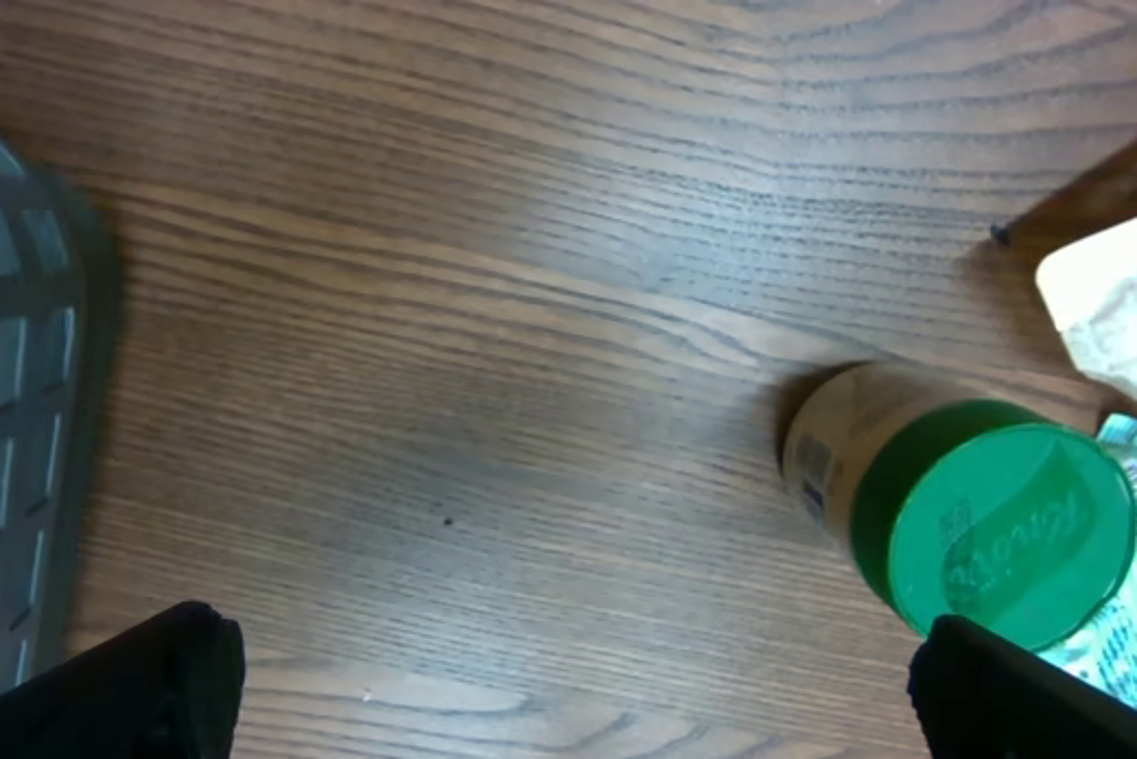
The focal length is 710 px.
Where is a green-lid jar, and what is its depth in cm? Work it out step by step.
Pixel: (974, 504)
Endpoints: (912, 627), (996, 399)
Span in pixels = sqrt((996 - 912)^2 + (627 - 399)^2) = 243 px
Real span: about 6.4 cm
Depth = focal length * real span / span in pixels = 710 * 6.4 / 243 = 18.7 cm
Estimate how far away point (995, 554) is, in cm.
18.0
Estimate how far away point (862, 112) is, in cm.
23.5
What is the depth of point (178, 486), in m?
0.25
